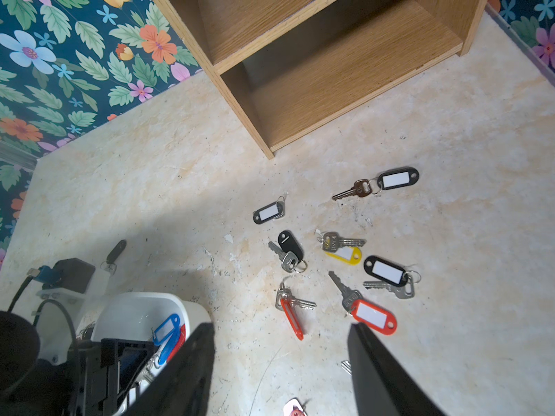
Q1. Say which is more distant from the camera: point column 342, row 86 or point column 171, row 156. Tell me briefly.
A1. Point column 171, row 156 is the farther one.

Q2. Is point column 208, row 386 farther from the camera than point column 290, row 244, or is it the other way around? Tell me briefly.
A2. point column 290, row 244

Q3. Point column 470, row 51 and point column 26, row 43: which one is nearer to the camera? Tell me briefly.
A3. Point column 470, row 51 is closer.

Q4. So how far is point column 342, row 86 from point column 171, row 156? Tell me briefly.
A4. About 35 centimeters, straight-line.

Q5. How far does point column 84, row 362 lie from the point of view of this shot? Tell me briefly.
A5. I'd say 22 centimeters.

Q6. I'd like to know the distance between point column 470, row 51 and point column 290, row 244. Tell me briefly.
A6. I'd say 36 centimeters.

